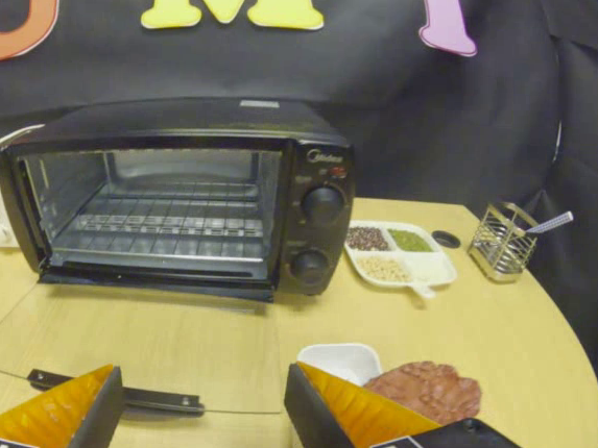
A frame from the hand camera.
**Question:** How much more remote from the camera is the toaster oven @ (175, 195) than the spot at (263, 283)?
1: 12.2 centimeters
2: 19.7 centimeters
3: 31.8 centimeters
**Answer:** 1

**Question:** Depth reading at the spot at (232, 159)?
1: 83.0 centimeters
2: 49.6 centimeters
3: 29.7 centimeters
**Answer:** 2

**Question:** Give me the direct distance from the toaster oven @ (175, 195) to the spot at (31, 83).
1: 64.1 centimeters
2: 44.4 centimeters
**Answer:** 2

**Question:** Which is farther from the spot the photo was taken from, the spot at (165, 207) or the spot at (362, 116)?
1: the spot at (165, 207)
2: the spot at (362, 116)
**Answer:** 2

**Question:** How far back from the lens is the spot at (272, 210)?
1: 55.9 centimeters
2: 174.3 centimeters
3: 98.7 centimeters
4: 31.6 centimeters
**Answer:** 4

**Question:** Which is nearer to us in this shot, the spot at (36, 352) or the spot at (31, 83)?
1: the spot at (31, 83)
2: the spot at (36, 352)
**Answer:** 2

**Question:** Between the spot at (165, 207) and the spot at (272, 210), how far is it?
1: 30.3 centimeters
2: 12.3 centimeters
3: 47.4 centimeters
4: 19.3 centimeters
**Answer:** 4

